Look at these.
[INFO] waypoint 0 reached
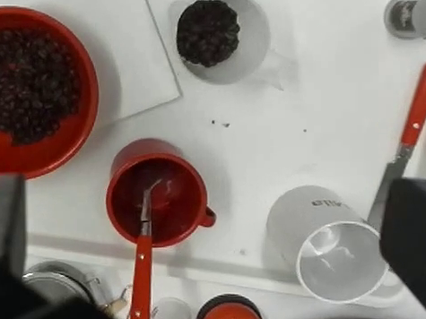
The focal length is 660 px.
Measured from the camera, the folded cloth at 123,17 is 0.627 m away.
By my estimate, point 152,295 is 0.707 m from the camera.
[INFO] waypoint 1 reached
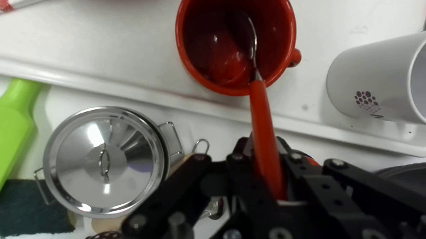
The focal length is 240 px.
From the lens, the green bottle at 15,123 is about 0.208 m away.
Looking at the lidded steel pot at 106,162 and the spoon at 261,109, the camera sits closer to the spoon.
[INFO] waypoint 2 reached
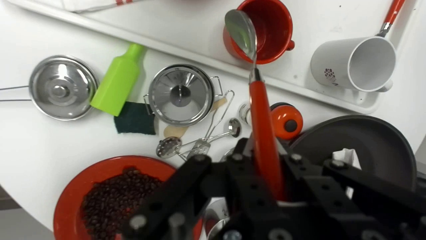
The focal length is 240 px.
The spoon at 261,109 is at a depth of 0.153 m.
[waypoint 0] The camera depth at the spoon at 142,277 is 0.548 m.
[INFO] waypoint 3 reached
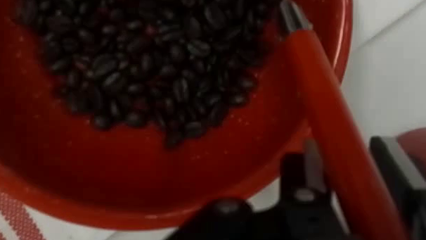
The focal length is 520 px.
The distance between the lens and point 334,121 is 0.149 m.
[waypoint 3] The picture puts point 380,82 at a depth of 0.263 m.
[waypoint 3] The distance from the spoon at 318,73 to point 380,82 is 0.111 m.
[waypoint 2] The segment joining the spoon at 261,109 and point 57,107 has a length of 0.335 m.
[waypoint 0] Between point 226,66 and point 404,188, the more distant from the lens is point 226,66.
